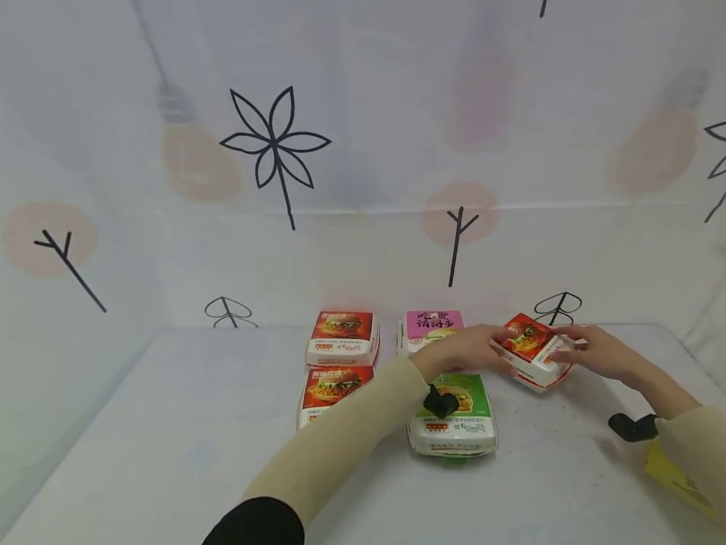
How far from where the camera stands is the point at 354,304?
65.9 cm

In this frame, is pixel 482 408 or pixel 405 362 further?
pixel 482 408

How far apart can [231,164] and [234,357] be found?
15.24 inches

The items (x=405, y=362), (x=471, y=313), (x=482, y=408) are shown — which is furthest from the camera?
(x=471, y=313)

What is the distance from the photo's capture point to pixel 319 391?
0.517 metres

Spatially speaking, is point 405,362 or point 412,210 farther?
point 412,210

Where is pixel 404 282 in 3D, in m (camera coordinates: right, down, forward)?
(0.074, 0.019, 0.620)

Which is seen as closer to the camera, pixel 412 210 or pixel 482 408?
pixel 482 408

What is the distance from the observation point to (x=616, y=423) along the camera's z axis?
430 millimetres

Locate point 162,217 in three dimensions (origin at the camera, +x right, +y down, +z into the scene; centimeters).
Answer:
(-29.9, -9.1, 55.4)

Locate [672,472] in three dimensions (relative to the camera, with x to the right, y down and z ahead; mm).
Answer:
(368, 264, 397)

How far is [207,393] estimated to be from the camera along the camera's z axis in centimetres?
61.9

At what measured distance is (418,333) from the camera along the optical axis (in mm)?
595

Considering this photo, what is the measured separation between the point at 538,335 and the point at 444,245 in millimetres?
229

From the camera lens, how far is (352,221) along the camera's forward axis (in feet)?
1.807

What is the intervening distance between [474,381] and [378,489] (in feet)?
0.661

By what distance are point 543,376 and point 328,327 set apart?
0.358 m

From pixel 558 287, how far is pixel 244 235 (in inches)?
21.66

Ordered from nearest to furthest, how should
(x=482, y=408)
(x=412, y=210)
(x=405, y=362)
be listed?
(x=405, y=362) → (x=482, y=408) → (x=412, y=210)

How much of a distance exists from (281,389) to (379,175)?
0.429m

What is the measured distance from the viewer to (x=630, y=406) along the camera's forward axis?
0.509 metres

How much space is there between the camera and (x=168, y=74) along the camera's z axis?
16.76 inches

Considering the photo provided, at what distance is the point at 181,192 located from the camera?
52.6cm
